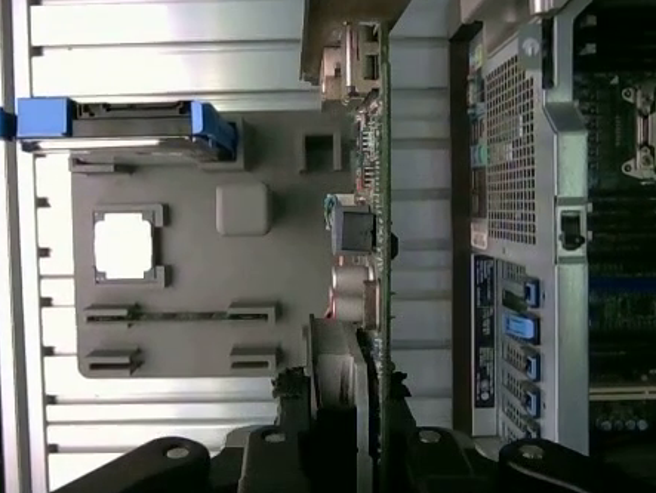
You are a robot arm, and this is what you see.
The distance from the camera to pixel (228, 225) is 32 centimeters.
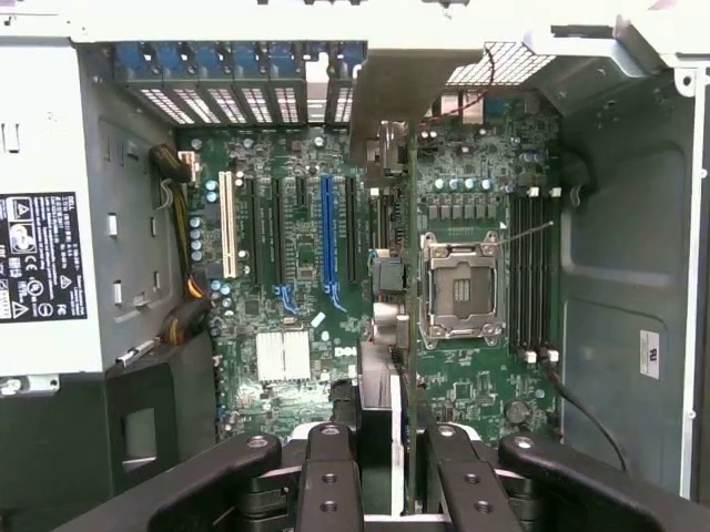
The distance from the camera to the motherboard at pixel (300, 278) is 37 centimeters.
